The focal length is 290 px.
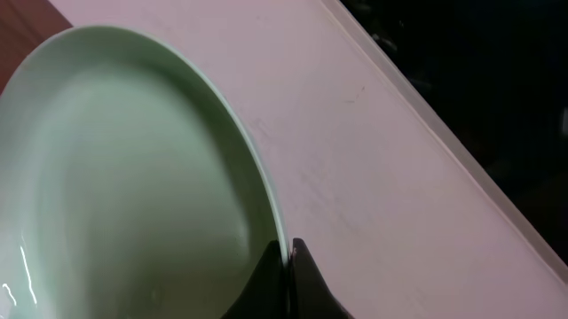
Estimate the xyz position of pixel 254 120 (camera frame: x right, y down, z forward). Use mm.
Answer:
(-47, -65, 505)

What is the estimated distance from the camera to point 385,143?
46.3cm

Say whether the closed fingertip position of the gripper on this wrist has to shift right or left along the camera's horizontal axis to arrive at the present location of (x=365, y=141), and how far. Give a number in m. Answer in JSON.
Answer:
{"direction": "right", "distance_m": 0.137}

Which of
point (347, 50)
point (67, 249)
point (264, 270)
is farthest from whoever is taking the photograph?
point (347, 50)

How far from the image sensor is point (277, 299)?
0.066m

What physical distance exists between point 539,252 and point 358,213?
0.284 m

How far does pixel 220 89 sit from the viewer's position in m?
0.505

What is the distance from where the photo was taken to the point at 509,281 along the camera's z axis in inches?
18.58

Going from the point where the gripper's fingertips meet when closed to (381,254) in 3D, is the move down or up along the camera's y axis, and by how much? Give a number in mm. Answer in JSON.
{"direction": "down", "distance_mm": 137}

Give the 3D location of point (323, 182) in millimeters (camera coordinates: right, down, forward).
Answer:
(74, 42, 505)

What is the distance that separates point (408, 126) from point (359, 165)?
98 millimetres

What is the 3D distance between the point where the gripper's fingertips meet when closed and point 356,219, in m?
0.439

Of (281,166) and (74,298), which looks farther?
(281,166)

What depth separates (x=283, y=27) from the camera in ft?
1.536

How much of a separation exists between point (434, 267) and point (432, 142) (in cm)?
21.8

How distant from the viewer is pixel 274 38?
47.1cm

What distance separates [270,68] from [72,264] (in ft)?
1.308

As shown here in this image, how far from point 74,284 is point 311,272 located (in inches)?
5.53

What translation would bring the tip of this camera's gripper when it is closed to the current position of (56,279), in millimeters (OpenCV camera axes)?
(-115, 27, 51)

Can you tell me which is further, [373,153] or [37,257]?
[373,153]

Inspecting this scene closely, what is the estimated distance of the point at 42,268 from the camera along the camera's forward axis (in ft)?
0.480

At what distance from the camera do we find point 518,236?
45.3 cm

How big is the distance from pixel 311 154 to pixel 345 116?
3.40 inches

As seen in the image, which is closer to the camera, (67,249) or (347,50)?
(67,249)

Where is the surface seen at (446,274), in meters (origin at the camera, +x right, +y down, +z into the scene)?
(0.284, 0.199, 0.490)

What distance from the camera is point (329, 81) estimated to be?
46.4cm

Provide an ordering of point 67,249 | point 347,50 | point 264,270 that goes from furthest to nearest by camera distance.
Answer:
1. point 347,50
2. point 67,249
3. point 264,270
